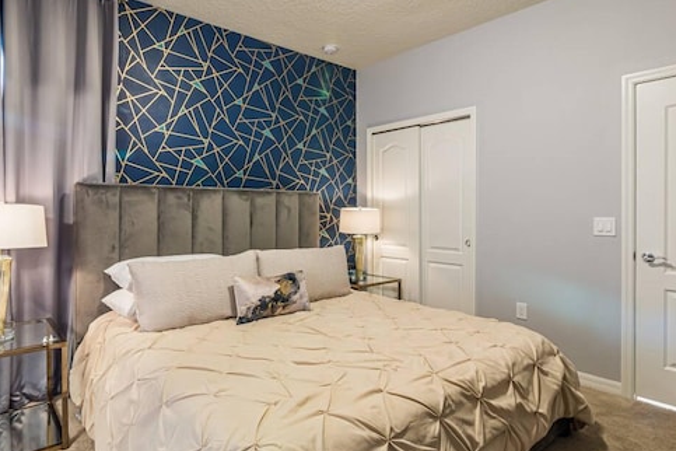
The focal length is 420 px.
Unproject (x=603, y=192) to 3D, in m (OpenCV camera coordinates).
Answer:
(1.73, -0.22, 2.90)

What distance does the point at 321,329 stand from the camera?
215cm

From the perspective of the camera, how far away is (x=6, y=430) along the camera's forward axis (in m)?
2.12

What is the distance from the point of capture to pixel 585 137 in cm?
297

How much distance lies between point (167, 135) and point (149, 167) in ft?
0.92

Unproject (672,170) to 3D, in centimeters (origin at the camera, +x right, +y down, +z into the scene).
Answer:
(198, -33, 266)

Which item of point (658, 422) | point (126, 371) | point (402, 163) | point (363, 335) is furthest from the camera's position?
point (402, 163)

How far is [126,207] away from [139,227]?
15cm

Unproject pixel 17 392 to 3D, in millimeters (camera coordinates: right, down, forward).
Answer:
(-1884, 982, 2355)

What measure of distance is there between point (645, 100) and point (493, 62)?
1066 millimetres

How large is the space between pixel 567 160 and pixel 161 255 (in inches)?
113

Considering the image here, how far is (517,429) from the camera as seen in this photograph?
1757 millimetres

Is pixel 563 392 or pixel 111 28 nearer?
pixel 563 392

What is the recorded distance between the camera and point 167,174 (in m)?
3.02

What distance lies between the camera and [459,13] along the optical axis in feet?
10.5

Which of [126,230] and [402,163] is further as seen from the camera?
[402,163]

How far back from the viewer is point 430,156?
12.6 ft

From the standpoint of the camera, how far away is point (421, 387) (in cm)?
149

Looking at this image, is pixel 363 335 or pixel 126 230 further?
pixel 126 230

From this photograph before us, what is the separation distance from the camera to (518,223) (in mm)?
3301

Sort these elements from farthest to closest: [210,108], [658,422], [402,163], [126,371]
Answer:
1. [402,163]
2. [210,108]
3. [658,422]
4. [126,371]

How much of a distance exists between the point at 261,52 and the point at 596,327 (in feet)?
10.8

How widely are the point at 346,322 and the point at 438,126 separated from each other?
220cm
